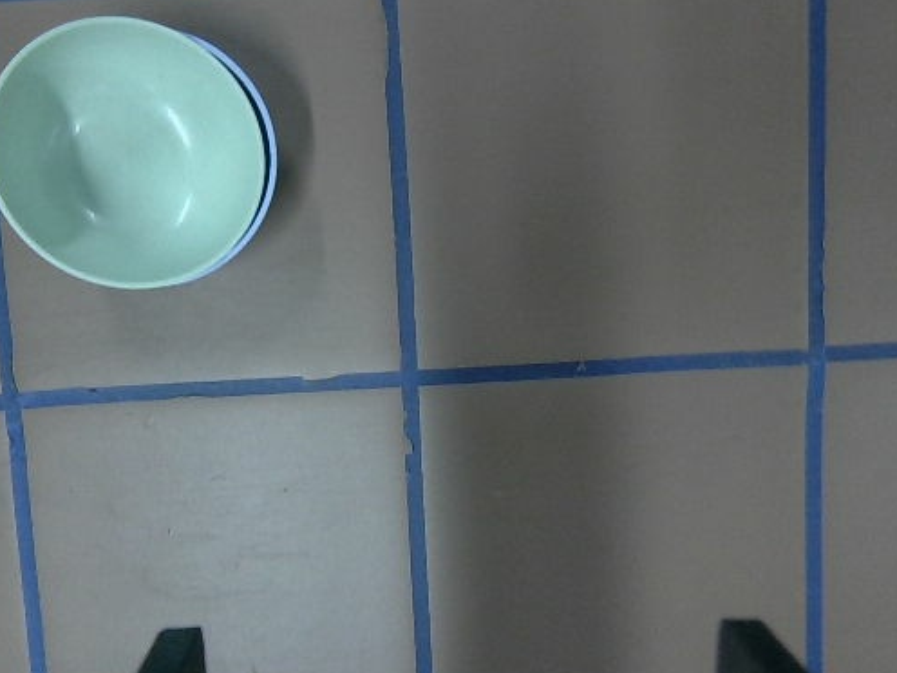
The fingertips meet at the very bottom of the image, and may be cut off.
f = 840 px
Expressed in the hand's own frame, the displacement to the green bowl @ 125,167 is 16.7cm to the left, 12.0cm up and 33.5cm forward.
